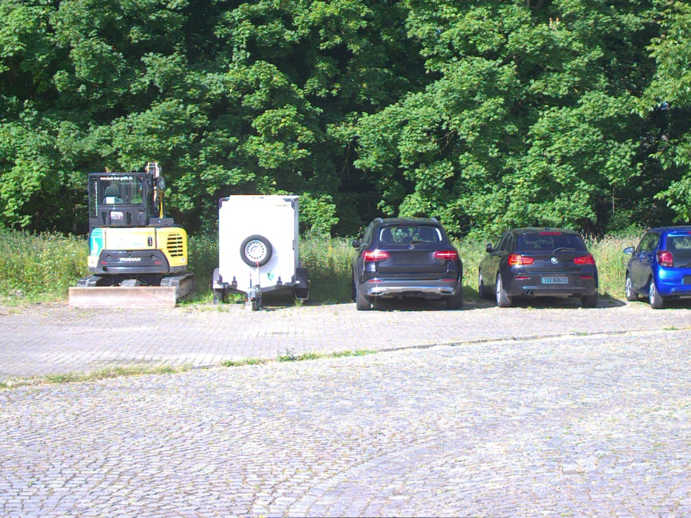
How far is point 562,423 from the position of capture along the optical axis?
11627mm

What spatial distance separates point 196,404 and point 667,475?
510cm

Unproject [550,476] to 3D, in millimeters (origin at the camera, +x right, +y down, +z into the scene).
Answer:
(1240, 1309, 8947)

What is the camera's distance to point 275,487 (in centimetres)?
891

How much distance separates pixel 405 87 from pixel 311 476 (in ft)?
114

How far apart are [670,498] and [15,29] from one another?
31839mm

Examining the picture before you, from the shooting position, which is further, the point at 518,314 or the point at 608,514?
the point at 518,314

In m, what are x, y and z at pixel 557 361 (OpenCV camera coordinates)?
(2.39, 1.14, 16.65)

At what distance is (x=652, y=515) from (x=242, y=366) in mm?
9880

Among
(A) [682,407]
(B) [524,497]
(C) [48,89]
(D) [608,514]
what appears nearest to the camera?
(D) [608,514]

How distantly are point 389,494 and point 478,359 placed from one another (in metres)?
8.31

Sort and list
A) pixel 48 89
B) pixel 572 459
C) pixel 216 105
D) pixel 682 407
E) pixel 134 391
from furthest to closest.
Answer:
1. pixel 48 89
2. pixel 216 105
3. pixel 134 391
4. pixel 682 407
5. pixel 572 459

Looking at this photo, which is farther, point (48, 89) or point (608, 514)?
point (48, 89)

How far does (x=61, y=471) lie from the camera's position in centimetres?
932

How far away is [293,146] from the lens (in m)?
38.4

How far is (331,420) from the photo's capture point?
38.4 ft

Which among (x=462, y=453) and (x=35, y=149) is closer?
(x=462, y=453)

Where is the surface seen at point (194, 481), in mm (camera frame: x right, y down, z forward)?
(-907, 1332, 8927)

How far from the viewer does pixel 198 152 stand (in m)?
37.9

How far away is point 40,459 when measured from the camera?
32.1 ft

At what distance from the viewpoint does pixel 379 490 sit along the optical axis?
28.8ft

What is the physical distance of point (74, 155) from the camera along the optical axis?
37.5 meters

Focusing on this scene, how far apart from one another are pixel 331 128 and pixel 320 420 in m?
28.3
